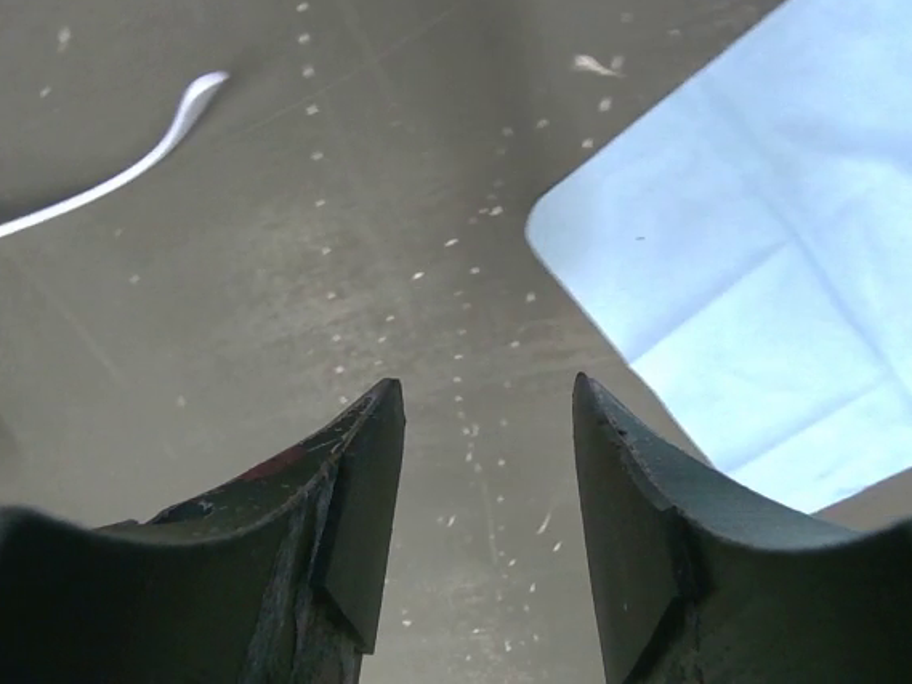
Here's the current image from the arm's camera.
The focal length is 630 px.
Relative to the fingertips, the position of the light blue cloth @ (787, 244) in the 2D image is higher.
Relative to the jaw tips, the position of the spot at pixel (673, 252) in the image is higher.
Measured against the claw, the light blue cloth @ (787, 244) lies right.
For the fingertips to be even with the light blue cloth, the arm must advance 0.049 m.
